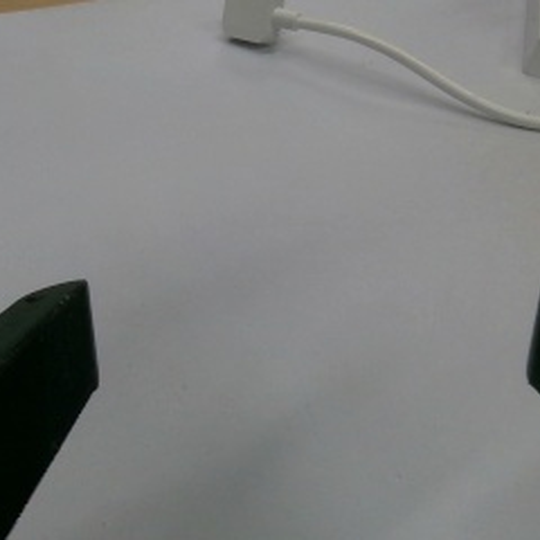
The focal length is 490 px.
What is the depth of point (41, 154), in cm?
24.1
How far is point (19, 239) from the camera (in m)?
0.203
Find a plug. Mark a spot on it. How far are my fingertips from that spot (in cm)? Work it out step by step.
Where the fingertips would meet: at (302, 302), depth ~ 11.4 cm
Plug: at (248, 28), depth ~ 31.9 cm
Forward = object depth - fingertip depth = 31.9 - 11.4 = 20.5 cm
Right of the fingertips ~ -1.8 cm
Down from the fingertips ~ -16.6 cm
Distance = sqrt(forward**2 + right**2 + down**2) = sqrt(20.5**2 + (-1.8)**2 + (-16.6)**2) = 26.4 cm
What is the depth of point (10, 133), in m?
0.252
